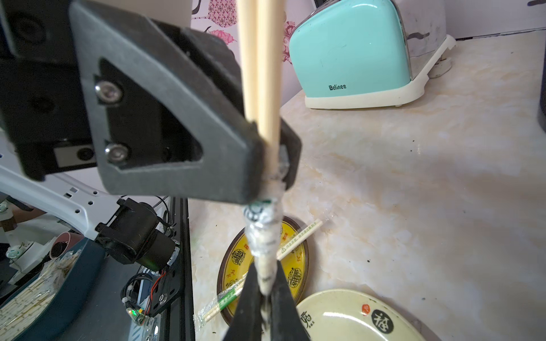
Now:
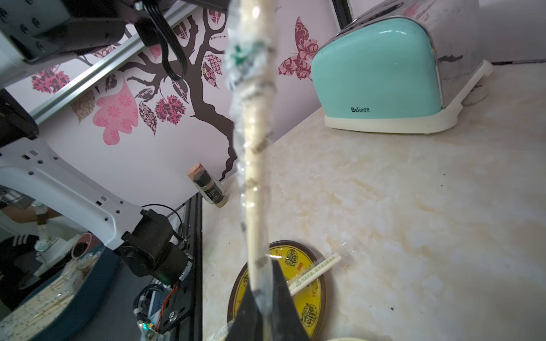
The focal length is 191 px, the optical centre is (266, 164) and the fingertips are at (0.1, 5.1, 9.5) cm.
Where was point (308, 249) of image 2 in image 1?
[292, 220]
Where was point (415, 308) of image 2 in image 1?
[388, 257]
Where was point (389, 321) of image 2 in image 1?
[366, 272]
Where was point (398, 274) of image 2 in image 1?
[373, 231]
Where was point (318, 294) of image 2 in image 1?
[302, 258]
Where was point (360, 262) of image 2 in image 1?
[340, 225]
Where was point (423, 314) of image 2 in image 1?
[395, 262]
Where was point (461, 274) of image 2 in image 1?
[427, 224]
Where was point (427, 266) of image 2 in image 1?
[398, 221]
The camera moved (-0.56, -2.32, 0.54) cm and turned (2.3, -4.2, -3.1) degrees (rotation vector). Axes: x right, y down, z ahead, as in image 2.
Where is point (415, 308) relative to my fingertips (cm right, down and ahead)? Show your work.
Match in image 1: (388, 257)
Lens distortion: small, but non-square pixels can throw off triangulation
Depth ≈ 19.4 cm
Right of the camera ≈ 15.2 cm
Down from the camera ≈ 13.7 cm
Offset = (right, down, depth) - fingertips = (15.2, 13.7, 19.4) - (0.1, 5.1, 9.5) = (15.1, 8.6, 9.9) cm
Is that point where the fingertips would close? no
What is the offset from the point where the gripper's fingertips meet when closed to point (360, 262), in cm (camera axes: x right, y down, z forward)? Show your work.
Match in image 1: (340, 225)
Lens distortion: small, but non-square pixels can throw off triangulation
Depth ≈ 25.1 cm
Right of the camera ≈ 12.4 cm
Down from the camera ≈ 12.1 cm
Offset = (right, down, depth) - fingertips = (12.4, 12.1, 25.1) - (0.1, 5.1, 9.5) = (12.3, 7.0, 15.6) cm
Is that point where the fingertips would close? no
